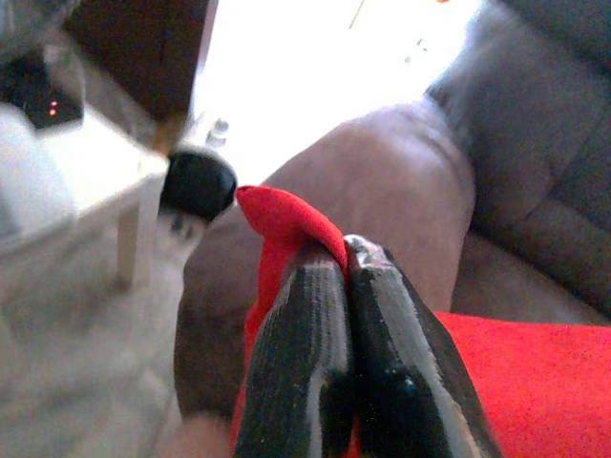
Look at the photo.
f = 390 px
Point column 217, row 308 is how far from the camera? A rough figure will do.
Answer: It's roughly 30 centimetres from the lens.
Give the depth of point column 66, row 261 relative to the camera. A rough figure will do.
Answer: Its depth is about 86 centimetres.
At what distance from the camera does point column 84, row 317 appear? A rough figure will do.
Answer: 81 centimetres or so.
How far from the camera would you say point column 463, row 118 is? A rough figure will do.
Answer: I'd estimate 65 centimetres.
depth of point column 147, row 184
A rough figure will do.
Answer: I'd estimate 61 centimetres.
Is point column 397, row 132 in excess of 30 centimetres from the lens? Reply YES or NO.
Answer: YES
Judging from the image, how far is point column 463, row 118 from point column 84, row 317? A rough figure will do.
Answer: Somewhere around 84 centimetres.
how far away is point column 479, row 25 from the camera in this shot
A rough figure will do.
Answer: I'd estimate 63 centimetres.
